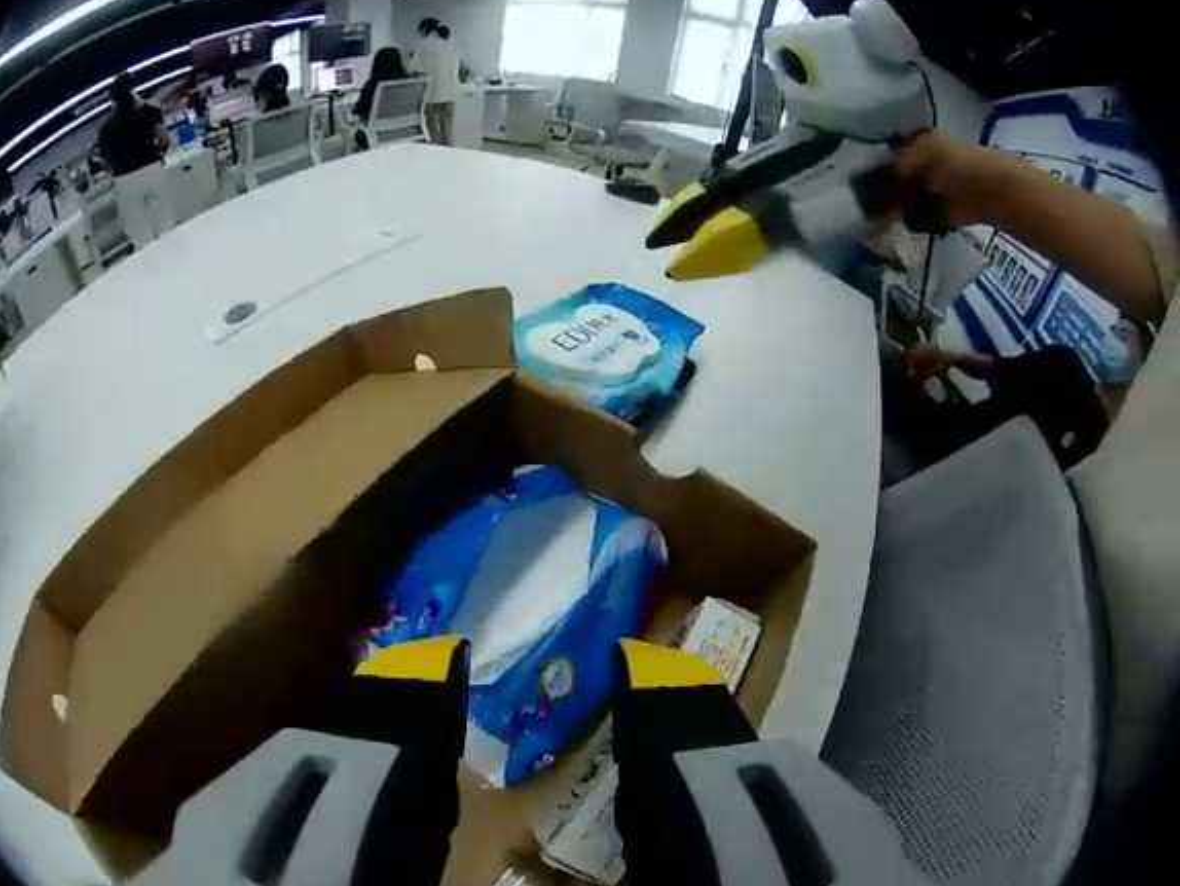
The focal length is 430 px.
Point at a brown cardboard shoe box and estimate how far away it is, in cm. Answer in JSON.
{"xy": [200, 619], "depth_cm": 10.7}
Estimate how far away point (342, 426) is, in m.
0.21
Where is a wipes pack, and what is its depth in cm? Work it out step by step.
Location: (607, 342)
Edges: (538, 308), (680, 379)
Size in the image = √((680 - 538)² + (379 - 308)²) = 159 px
True size ≈ 11.5 cm
Depth = focal length · true size / size in the image = 430 · 11.5 / 159 = 31.1 cm
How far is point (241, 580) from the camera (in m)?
0.12
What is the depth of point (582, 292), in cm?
34.4
